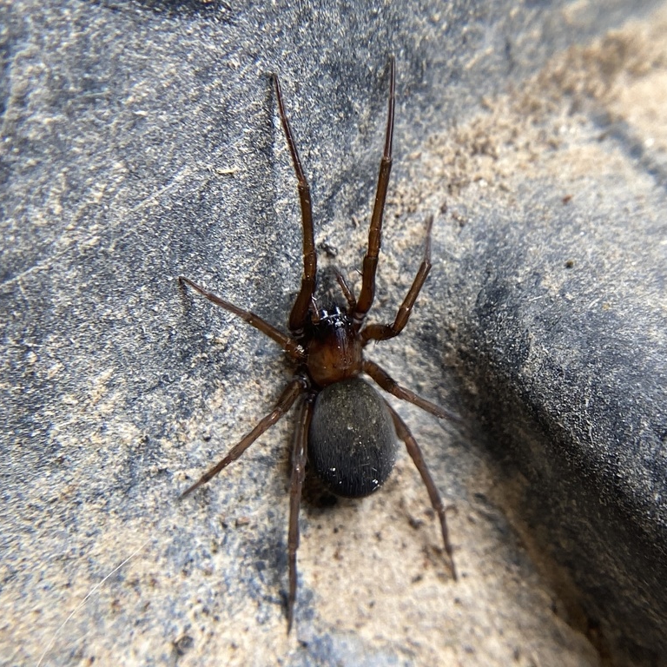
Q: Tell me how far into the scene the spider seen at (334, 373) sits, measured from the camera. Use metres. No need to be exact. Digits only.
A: 0.04
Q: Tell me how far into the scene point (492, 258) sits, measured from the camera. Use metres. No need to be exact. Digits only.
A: 0.04
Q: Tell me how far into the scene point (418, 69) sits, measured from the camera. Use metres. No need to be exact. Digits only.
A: 0.04
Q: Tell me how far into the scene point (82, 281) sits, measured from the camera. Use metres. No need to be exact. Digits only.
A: 0.03
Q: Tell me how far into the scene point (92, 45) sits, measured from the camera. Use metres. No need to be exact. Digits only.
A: 0.03
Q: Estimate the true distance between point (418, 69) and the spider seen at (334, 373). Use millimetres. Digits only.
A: 17
